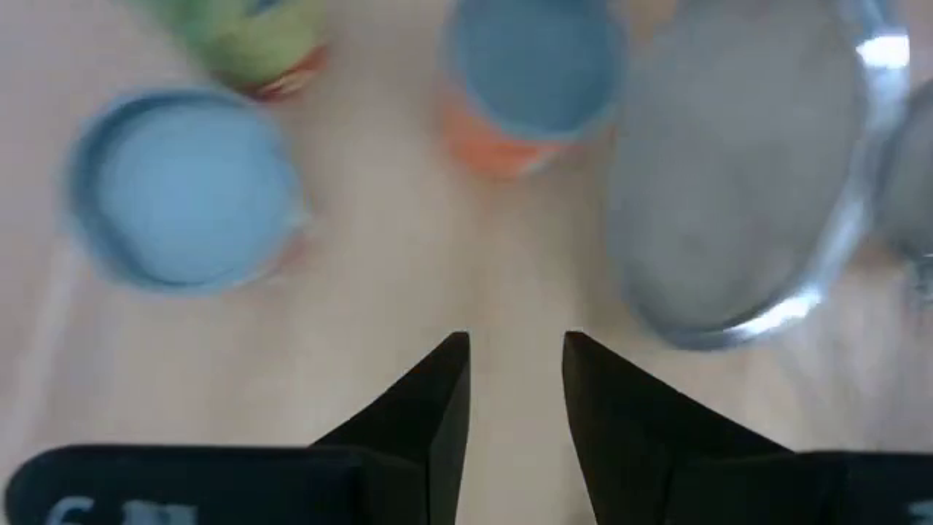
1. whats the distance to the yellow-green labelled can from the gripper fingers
Measured from the fingertips, the yellow-green labelled can is 13.8 centimeters away.
